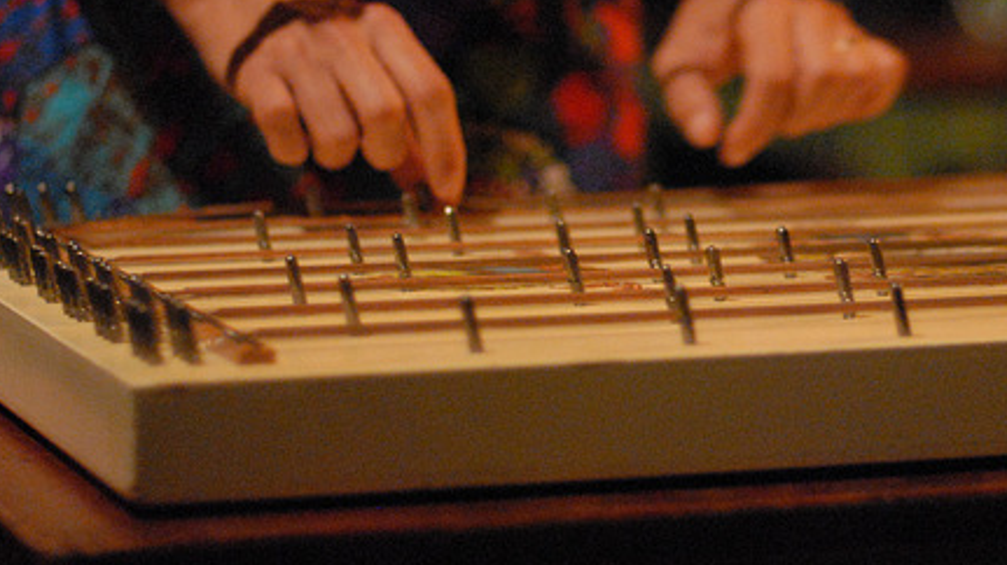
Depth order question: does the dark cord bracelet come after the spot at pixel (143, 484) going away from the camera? Yes.
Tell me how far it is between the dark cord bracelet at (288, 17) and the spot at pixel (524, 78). About 20.7 cm.
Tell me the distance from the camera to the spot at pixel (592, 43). About 127.5 cm.
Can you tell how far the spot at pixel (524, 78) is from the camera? About 125.0 cm.
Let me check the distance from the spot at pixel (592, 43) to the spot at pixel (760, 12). About 13.3 cm.
